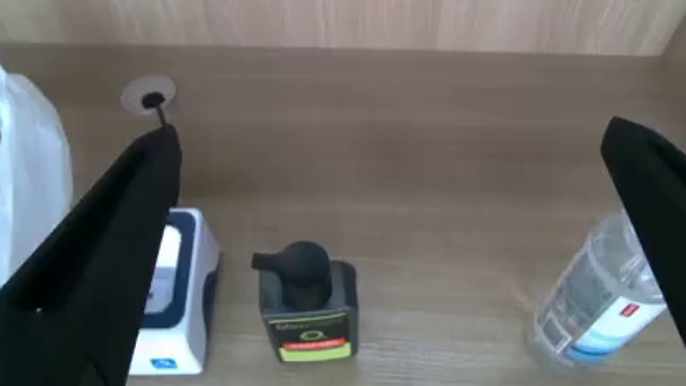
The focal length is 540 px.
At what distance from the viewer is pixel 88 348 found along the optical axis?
0.08 m

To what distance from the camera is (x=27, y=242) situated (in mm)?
409

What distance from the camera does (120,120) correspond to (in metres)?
0.57

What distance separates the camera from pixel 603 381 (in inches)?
17.06

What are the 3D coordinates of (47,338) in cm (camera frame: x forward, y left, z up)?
(7.2, 3.9, -1.9)

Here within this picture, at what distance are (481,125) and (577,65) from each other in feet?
0.47

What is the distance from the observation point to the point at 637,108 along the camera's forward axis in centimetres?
56.6

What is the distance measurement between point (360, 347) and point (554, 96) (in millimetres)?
352

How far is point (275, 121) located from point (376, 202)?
140 mm

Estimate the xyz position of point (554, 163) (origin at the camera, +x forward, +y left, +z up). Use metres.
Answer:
(0.550, -0.215, 0.031)

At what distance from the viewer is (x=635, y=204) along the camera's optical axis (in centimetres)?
10.9

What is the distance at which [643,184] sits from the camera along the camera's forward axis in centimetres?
10.4

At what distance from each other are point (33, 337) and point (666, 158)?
0.359 ft

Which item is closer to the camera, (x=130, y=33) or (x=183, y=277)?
(x=183, y=277)

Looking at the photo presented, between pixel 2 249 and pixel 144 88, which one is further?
pixel 144 88

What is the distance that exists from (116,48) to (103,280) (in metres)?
0.60

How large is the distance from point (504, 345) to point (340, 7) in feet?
1.18

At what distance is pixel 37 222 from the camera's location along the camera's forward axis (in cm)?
42.2

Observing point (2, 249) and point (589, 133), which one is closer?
point (2, 249)

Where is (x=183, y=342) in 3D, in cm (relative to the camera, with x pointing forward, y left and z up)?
(38.5, 11.2, -10.4)

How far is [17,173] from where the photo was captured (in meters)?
0.41
